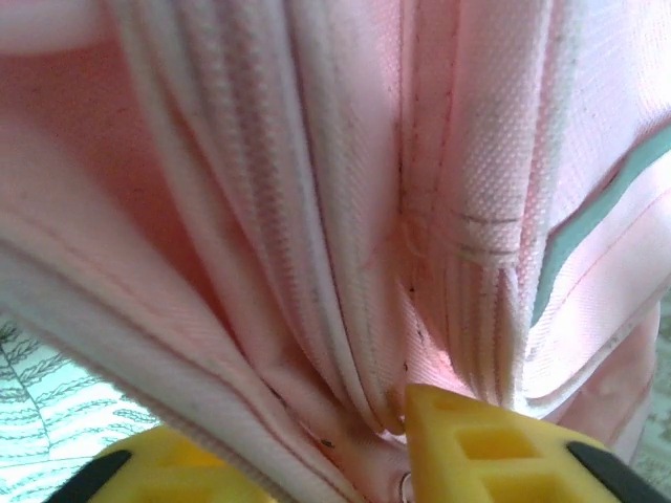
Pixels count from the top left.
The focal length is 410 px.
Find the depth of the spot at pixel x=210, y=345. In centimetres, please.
Approx. 6.3 cm

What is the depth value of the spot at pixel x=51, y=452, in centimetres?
Approx. 10.0 cm

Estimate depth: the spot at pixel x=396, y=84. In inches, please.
Approx. 2.8 in

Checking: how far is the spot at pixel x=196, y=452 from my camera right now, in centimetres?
Approx. 6.8 cm

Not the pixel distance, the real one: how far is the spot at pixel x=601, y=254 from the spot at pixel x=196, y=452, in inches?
Approx. 5.2 in

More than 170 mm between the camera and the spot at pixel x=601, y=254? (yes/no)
No

